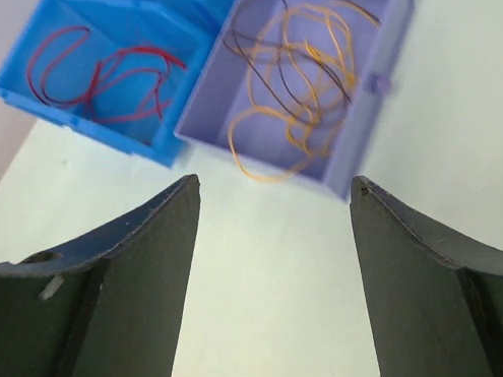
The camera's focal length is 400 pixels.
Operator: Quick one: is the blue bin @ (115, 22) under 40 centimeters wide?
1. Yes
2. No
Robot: 1.
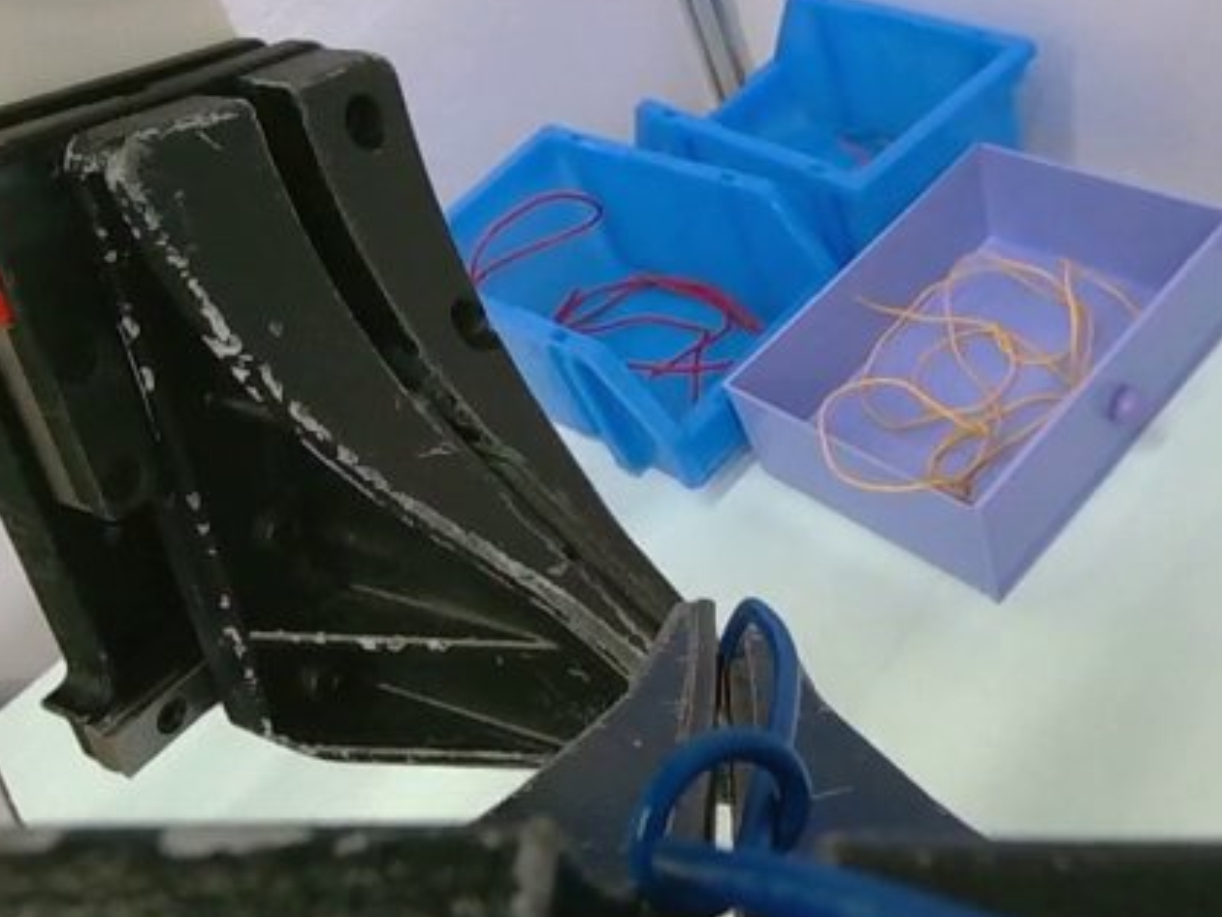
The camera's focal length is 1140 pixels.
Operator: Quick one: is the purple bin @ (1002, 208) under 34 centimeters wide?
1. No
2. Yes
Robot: 2.
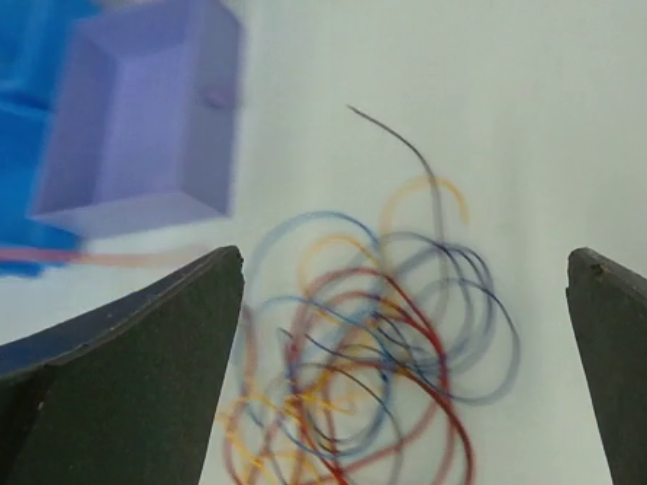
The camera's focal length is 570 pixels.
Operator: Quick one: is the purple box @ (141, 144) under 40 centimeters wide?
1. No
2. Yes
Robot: 2.
